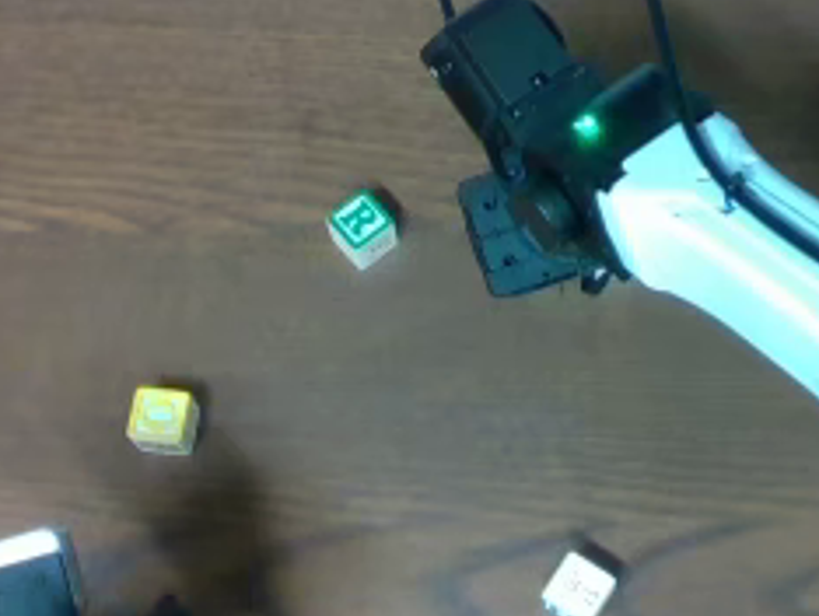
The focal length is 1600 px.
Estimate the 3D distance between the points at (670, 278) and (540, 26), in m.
0.149
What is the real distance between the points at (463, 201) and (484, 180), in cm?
1.6
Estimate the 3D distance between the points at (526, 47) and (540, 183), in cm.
8.1
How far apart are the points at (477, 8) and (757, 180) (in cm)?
17.5
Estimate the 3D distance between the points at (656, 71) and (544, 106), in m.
0.062
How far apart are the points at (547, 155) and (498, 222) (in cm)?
17.7
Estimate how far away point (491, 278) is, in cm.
83.2
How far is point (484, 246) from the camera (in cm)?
83.3
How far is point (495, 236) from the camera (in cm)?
83.4
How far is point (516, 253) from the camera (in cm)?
83.5
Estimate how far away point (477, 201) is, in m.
0.833
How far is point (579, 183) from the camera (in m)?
0.641
